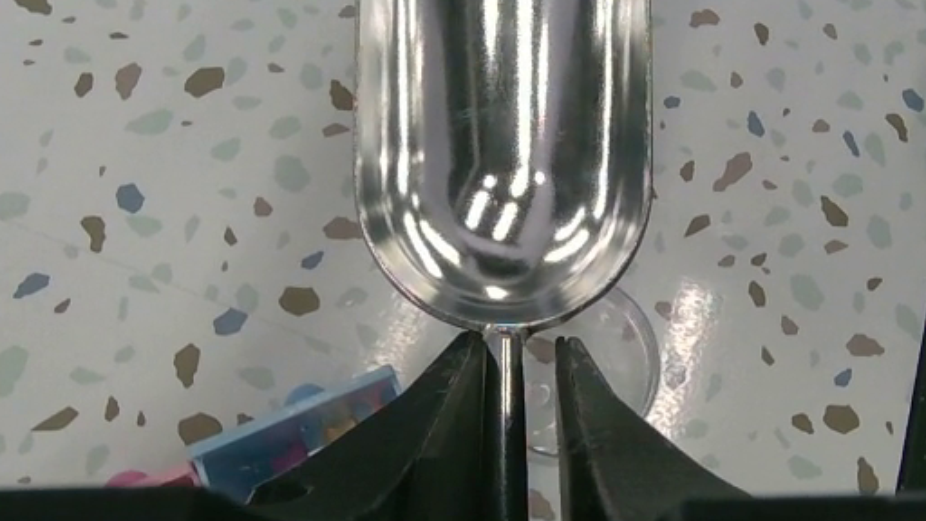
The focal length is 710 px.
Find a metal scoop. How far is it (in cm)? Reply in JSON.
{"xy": [505, 55], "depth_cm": 14.9}
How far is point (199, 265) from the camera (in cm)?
33.7
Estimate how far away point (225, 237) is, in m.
0.343
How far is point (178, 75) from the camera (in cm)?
36.5
